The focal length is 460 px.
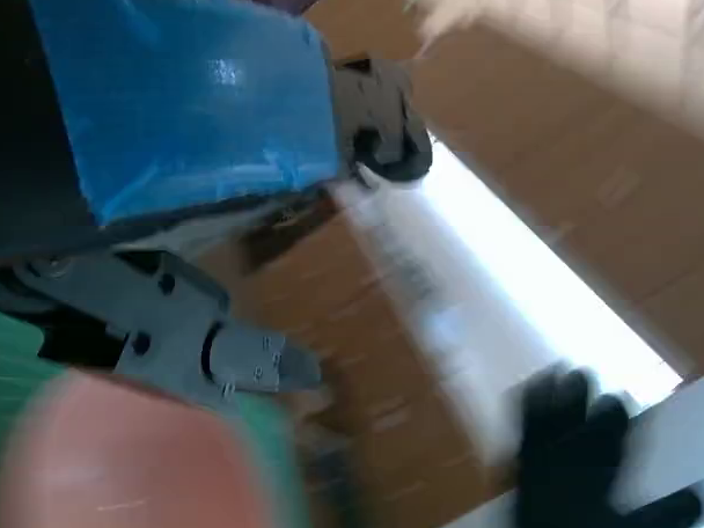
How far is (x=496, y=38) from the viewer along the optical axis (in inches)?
109.79

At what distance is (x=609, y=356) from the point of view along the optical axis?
1708 millimetres

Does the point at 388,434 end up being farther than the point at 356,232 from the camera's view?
No

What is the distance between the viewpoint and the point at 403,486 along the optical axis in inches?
70.07

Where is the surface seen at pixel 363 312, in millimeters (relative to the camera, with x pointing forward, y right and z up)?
(2350, 56, -248)

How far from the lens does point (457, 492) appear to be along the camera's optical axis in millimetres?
1670

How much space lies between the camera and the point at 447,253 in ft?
8.357

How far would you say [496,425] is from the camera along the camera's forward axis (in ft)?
5.714

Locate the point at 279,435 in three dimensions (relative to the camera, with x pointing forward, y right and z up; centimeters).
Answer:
(64.1, -10.3, -24.4)

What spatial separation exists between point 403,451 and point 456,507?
11.67 inches

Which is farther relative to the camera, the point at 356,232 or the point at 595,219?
the point at 356,232

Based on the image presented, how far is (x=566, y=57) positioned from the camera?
2397 millimetres

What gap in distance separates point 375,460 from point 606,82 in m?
2.045

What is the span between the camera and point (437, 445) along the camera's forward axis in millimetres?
1801

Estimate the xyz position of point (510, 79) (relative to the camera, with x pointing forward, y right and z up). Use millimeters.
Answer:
(2543, 883, 1033)

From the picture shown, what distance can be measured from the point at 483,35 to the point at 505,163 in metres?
1.127

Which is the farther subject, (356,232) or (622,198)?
(356,232)

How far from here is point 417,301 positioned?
2.262 m

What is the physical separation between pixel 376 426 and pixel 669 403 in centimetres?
128.9

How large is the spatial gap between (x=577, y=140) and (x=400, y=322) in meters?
1.181

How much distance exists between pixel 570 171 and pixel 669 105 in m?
0.467
